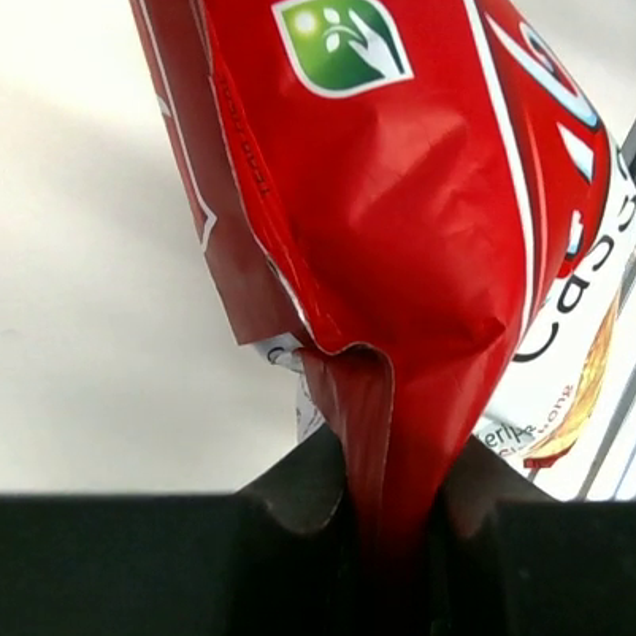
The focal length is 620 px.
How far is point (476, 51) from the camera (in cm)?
8.6
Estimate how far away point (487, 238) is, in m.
0.081
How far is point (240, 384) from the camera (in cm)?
29.6
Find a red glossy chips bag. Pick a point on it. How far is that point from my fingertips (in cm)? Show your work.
Where the fingertips would meet: pixel (400, 389), depth ≈ 14.9 cm
Red glossy chips bag: pixel (397, 164), depth ≈ 7.8 cm
Forward = object depth - fingertip depth = 7.8 - 14.9 = -7.1 cm
Right of the fingertips ≈ 0.1 cm
Down from the fingertips ≈ -3.7 cm
Straight-line distance = √(forward² + right² + down²) = √((-7.1)² + 0.1² + (-3.7)²) = 8.0 cm
